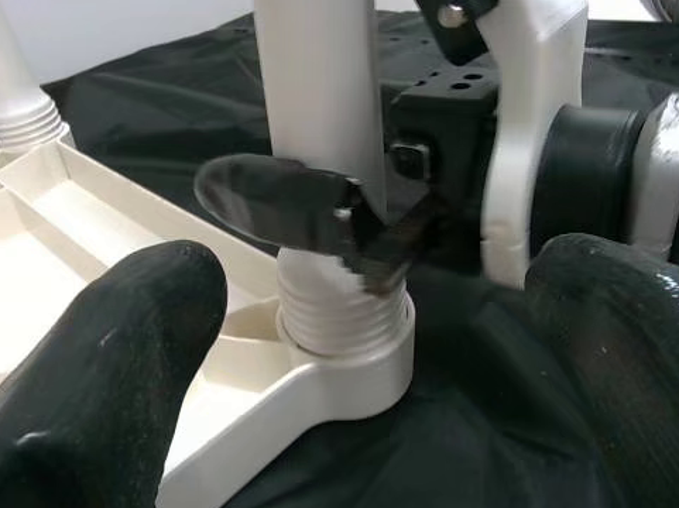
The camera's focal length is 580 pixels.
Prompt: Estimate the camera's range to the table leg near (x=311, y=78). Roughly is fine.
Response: 0.16 m

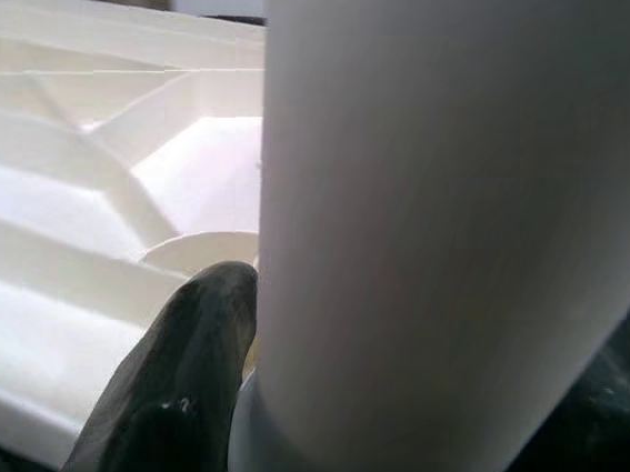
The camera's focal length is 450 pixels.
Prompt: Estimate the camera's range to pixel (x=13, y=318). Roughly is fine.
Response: 0.14 m

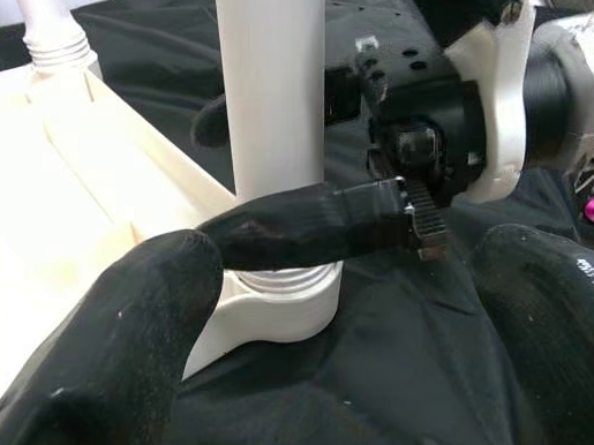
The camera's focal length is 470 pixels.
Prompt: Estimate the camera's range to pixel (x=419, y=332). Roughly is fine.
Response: 0.20 m

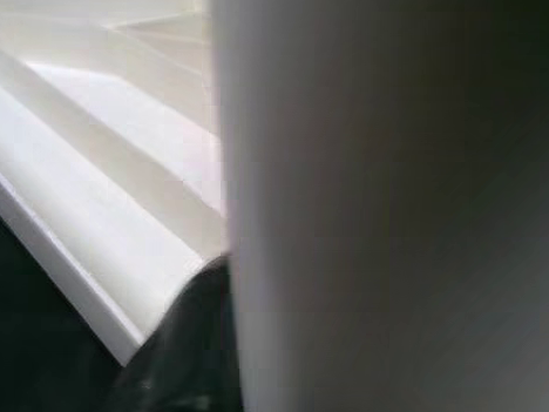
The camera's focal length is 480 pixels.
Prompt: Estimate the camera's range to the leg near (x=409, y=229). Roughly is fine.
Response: 0.07 m

